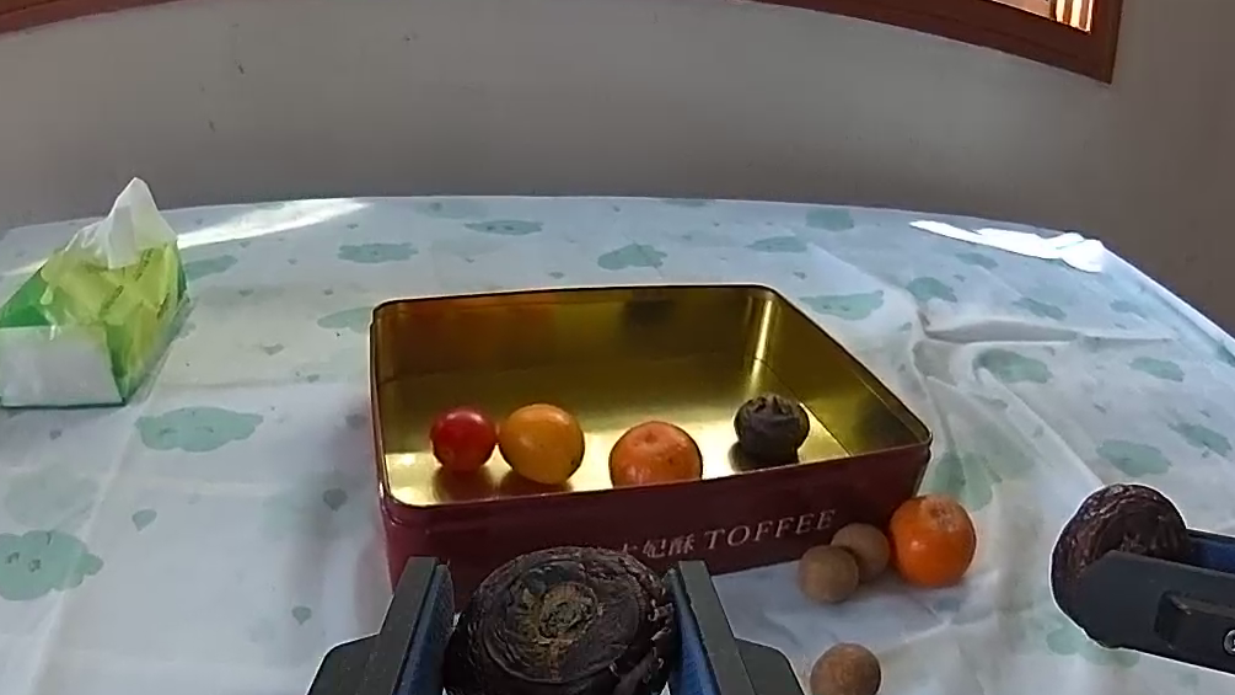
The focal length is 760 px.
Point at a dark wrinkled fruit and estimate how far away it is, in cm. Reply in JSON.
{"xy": [559, 652], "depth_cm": 10.2}
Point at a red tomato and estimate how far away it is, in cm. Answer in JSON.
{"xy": [463, 434], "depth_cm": 33.8}
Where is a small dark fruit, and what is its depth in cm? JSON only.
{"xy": [771, 429], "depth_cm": 36.2}
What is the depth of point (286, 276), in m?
0.55
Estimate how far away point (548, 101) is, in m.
0.80
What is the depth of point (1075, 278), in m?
0.68
